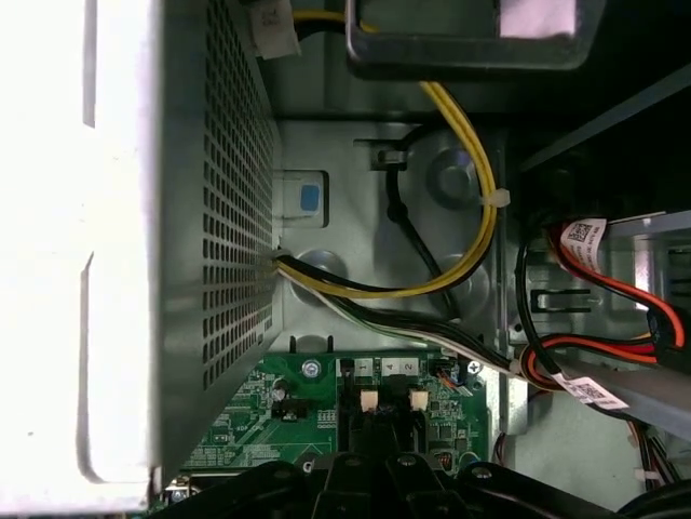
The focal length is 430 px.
What's the camera's distance to point 403,324?
[A] 295 millimetres
[B] 188 millimetres

B

How far from point 395,306 is point 384,254?
[A] 25 millimetres
[B] 14 millimetres

A

Not the pixel distance, the real one: how far is point 476,395 from point 457,157?
[A] 111 millimetres
[B] 36 millimetres
[C] 63 millimetres

A

Depth estimate for point 384,254, please.
[A] 364 millimetres
[B] 202 millimetres
[C] 659 millimetres

B

How far does the camera sit from point 336,182?
[A] 202 millimetres
[B] 336 millimetres
[C] 559 millimetres
[D] 121 millimetres

A

what is distance between point 336,182 and point 504,285
[A] 93 millimetres
[B] 58 millimetres

A

What's the camera's distance to point 476,395?
[A] 88 millimetres
[B] 422 millimetres
[C] 40 millimetres
[D] 193 millimetres

D

Tell me the distance from the viewpoint to point 457,157.
[A] 204 millimetres
[B] 361 millimetres

A

